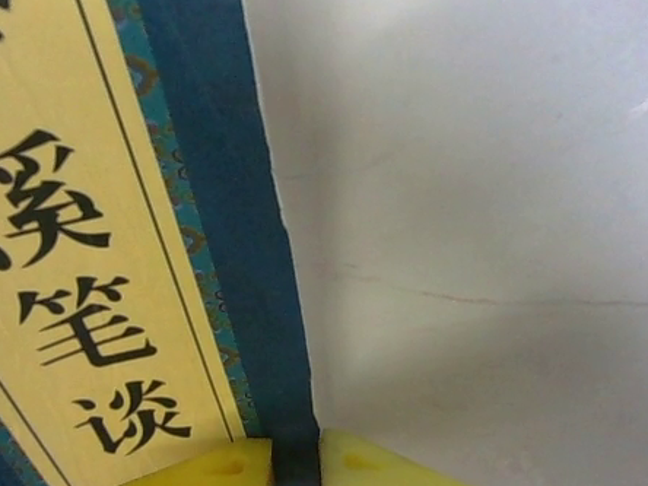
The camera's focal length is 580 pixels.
What's the depth of the spot at pixel 308,177 in this frame?
Answer: 0.07 m.
Can you tell me which is farther away, the spot at pixel 517,386 or the spot at pixel 485,110?
Answer: The spot at pixel 517,386.
Which is further into the scene, the spot at pixel 450,44 or the spot at pixel 467,361?
Answer: The spot at pixel 467,361.
Estimate depth: the spot at pixel 460,248.
Answer: 0.07 m.
Roughly how far is the spot at pixel 467,361 from the spot at pixel 485,110 in the actual scene?
Answer: 0.04 m.
How far is the spot at pixel 438,485 from where the picture was taken?
Answer: 0.07 m.
I want to know how far the spot at pixel 438,485 is from the spot at pixel 450,44.
Answer: 0.05 m.
